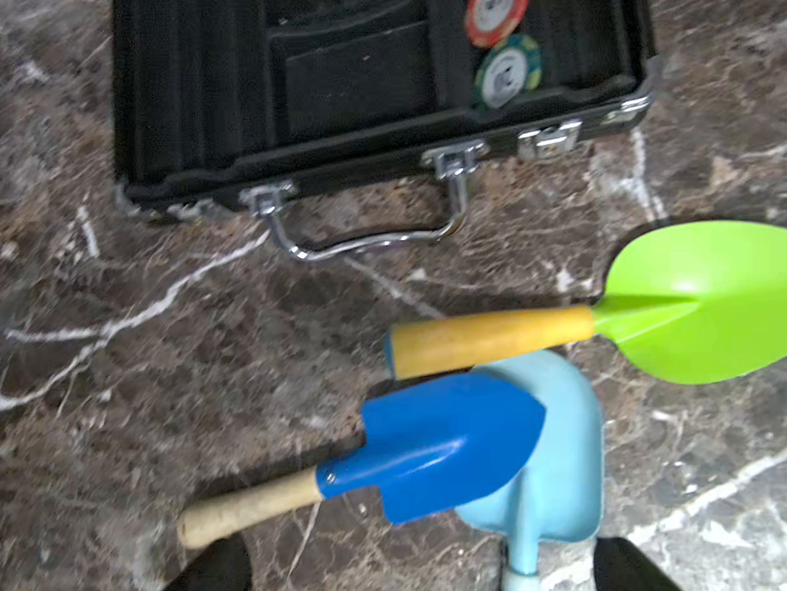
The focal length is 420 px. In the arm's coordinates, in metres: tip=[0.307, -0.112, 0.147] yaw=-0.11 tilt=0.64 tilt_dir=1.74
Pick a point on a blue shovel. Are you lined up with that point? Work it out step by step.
Blue shovel: at (452, 431)
Going straight down, the gripper lands at: (468, 458)
Gap right in the image ≈ -0.008 m
Gap up in the image ≈ 0.012 m
Image right, in the arm's axes = (cos(yaw), sin(yaw)) = (cos(-0.11), sin(-0.11)) = (0.994, -0.110)
Image up, in the arm's axes = (-sin(yaw), cos(yaw)) = (0.110, 0.994)
Move = gap right · image right + gap up · image up = -0.008 · (0.994, -0.110) + 0.012 · (0.110, 0.994) = (-0.007, 0.013) m
Goal = tip + move = (0.307, -0.112) + (-0.007, 0.013) = (0.300, -0.099) m
Length of the move = √((-0.007)² + 0.013²) = 0.015 m
Lined up (within 0.02 m)? 0.015 < 0.02, so yes
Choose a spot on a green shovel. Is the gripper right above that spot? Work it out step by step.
Green shovel: at (720, 292)
Going straight down, the gripper lands at: (468, 458)
Gap right in the image ≈ 0.123 m
Gap up in the image ≈ 0.074 m
Image right, in the arm's axes = (cos(yaw), sin(yaw)) = (cos(-0.11), sin(-0.11)) = (0.994, -0.110)
Image up, in the arm's axes = (-sin(yaw), cos(yaw)) = (0.110, 0.994)
Move = gap right · image right + gap up · image up = 0.123 · (0.994, -0.110) + 0.074 · (0.110, 0.994) = (0.130, 0.060) m
Goal = tip + move = (0.307, -0.112) + (0.130, 0.060) = (0.437, -0.052) m
Length of the move = √(0.130² + 0.060²) = 0.143 m
Lined up (within 0.02 m)? 0.143 ≥ 0.02, so no
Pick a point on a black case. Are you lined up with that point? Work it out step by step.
Black case: at (289, 93)
Going straight down, the gripper lands at: (468, 458)
Gap right in the image ≈ -0.104 m
Gap up in the image ≈ 0.199 m
Image right, in the arm's axes = (cos(yaw), sin(yaw)) = (cos(-0.11), sin(-0.11)) = (0.994, -0.110)
Image up, in the arm's axes = (-sin(yaw), cos(yaw)) = (0.110, 0.994)
Move = gap right · image right + gap up · image up = -0.104 · (0.994, -0.110) + 0.199 · (0.110, 0.994) = (-0.081, 0.209) m
Goal = tip + move = (0.307, -0.112) + (-0.081, 0.209) = (0.226, 0.097) m
Length of the move = √((-0.081)² + 0.209²) = 0.224 m
Lined up (within 0.02 m)? 0.224 ≥ 0.02, so no
